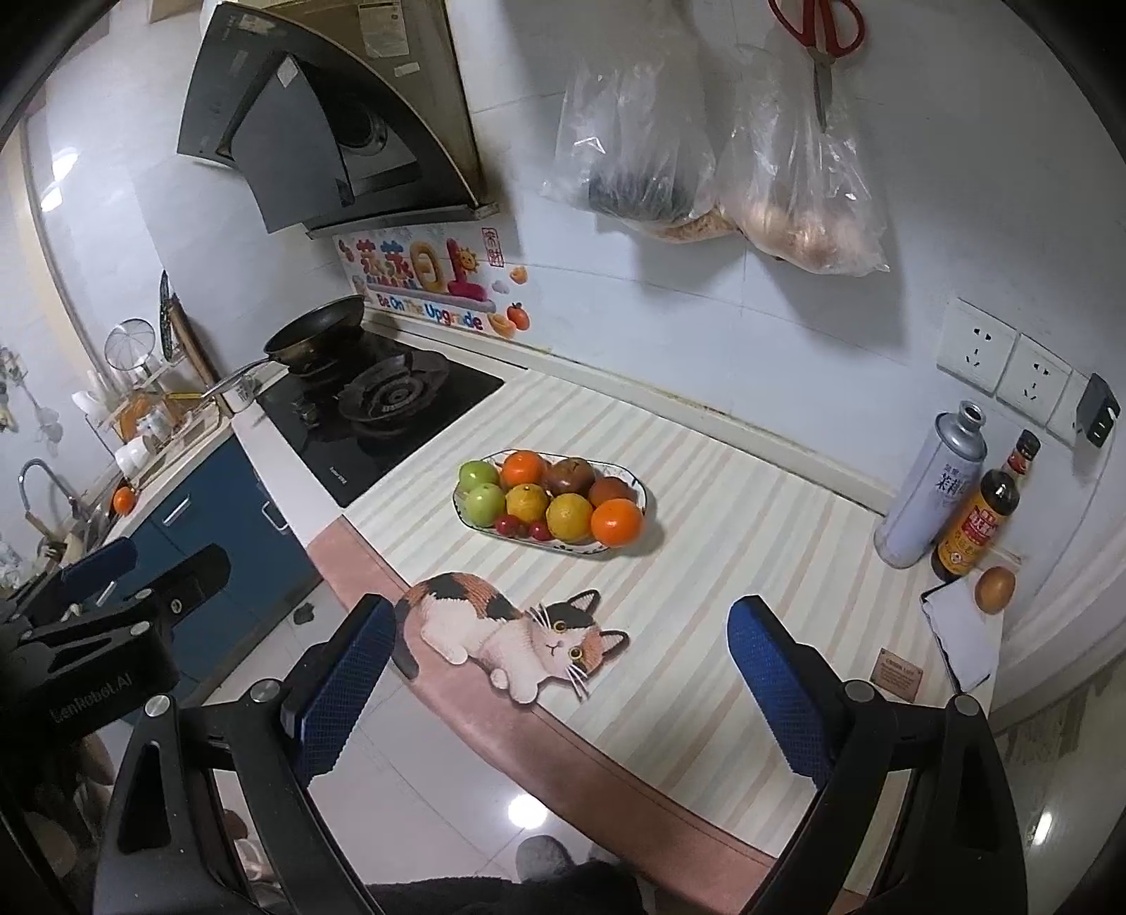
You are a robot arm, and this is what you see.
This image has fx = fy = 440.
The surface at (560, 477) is 5.9 centimeters above the work surface.
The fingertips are 35.8 centimeters off the work surface.
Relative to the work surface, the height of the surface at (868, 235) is 38.9 centimeters.
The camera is 47.6 centimeters above the work surface.
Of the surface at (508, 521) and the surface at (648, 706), the surface at (648, 706) is lower.
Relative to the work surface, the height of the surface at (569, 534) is 4.4 centimeters.
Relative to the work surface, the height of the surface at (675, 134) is 46.0 centimeters.
